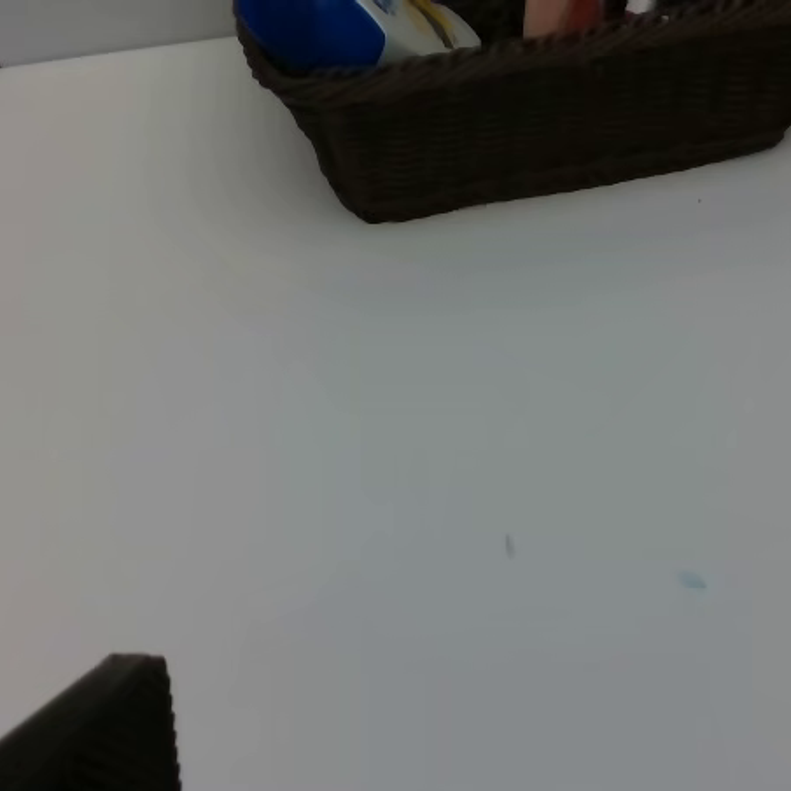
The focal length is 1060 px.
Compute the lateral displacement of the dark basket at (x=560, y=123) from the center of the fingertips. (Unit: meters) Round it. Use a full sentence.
The left/right displacement of the dark basket at (x=560, y=123) relative to the tool tip is 0.04 m to the right.
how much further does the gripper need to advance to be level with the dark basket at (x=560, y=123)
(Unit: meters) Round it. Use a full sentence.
For the fingertips to be even with the dark basket at (x=560, y=123), the arm must advance 0.41 m.
